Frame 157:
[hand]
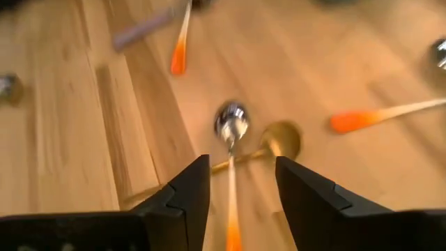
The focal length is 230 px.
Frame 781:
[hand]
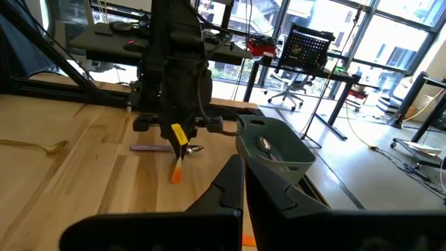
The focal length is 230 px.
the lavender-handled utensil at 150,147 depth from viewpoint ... 517 millimeters
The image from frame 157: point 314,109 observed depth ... 215 millimeters
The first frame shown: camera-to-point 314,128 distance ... 208 millimeters
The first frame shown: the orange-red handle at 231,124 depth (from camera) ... 217 millimeters
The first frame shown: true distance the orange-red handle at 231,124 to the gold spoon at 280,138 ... 48 millimeters
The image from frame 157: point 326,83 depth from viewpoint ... 222 millimeters
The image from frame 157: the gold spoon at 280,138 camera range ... 197 millimeters
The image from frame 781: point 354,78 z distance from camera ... 2785 millimeters
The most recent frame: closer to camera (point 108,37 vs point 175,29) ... point 175,29
